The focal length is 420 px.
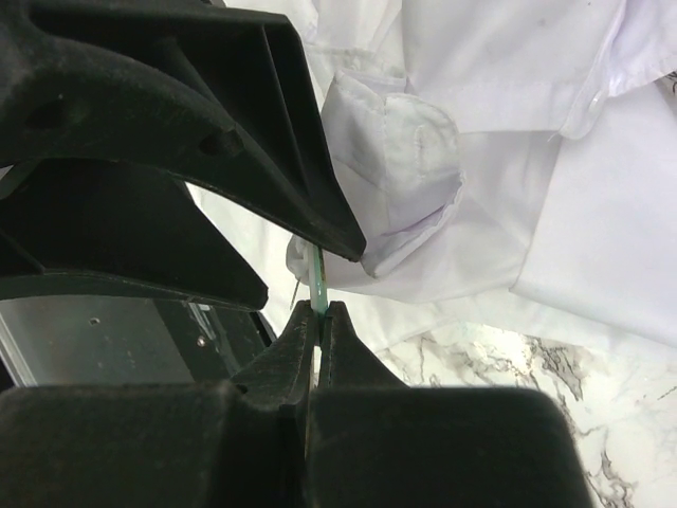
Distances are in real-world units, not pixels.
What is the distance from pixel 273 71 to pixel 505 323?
23.4 centimetres

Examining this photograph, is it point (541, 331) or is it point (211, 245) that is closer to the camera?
point (211, 245)

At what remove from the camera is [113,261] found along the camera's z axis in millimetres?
121

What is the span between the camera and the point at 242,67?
0.110 m

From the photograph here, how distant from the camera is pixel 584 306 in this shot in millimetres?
214

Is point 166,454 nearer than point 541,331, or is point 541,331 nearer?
point 166,454

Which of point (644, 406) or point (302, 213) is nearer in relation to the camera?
point (302, 213)

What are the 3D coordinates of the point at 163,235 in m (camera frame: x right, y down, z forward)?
(-0.060, -0.007, 0.140)

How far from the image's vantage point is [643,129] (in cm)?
20.5

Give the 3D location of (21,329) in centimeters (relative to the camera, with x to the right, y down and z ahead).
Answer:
(-50.1, 11.5, 64.3)

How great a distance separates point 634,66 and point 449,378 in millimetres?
229

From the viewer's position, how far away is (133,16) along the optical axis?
64 mm

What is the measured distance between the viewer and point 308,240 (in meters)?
0.128

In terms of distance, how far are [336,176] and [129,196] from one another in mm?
69

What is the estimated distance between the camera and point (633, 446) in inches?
10.53

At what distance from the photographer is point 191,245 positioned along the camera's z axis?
0.491 feet

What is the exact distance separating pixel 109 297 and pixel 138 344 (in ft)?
0.219

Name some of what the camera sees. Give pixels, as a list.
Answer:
- shirt [508, 127]
